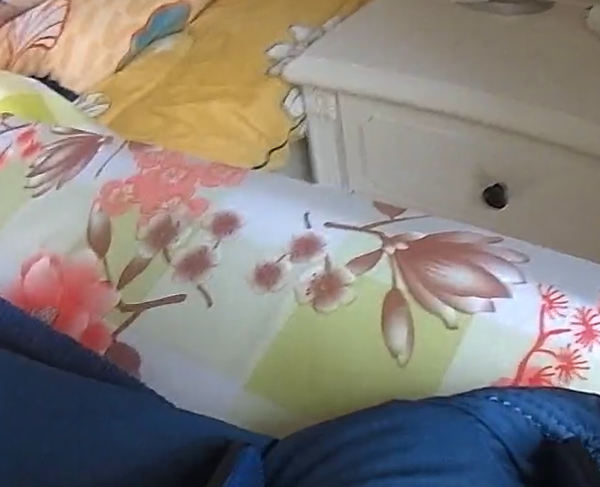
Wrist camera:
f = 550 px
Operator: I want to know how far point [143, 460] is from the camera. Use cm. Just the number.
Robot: 11.6
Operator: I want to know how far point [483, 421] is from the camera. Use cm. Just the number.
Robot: 10.7
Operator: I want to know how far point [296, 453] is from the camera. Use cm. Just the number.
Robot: 11.2
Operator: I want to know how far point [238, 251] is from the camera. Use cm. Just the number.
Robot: 21.2
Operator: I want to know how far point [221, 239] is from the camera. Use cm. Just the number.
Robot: 21.8
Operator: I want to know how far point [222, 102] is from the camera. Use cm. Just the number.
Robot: 60.5
